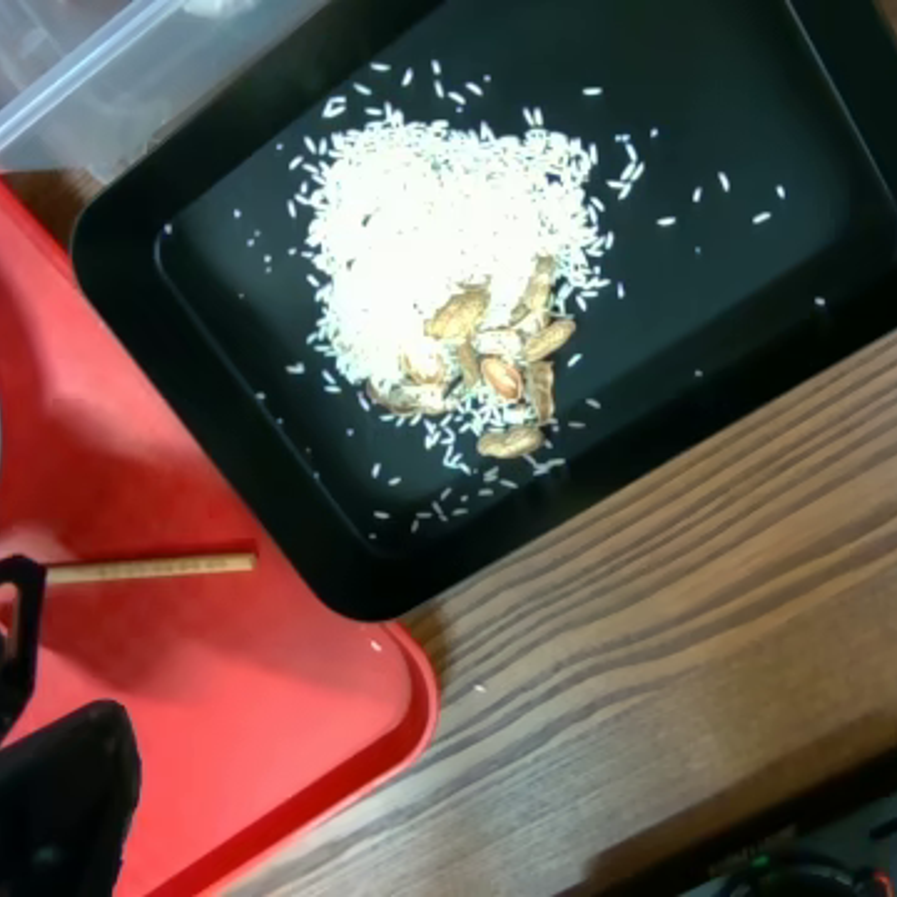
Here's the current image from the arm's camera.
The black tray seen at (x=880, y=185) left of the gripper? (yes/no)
no
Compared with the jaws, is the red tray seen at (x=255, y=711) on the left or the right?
left
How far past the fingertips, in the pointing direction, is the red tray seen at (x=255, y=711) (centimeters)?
22.1 centimeters
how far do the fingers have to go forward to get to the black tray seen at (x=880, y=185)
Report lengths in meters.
0.231 meters
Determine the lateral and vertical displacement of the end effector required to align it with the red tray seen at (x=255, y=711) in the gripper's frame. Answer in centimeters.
left: 12.8 centimeters, down: 20.0 centimeters
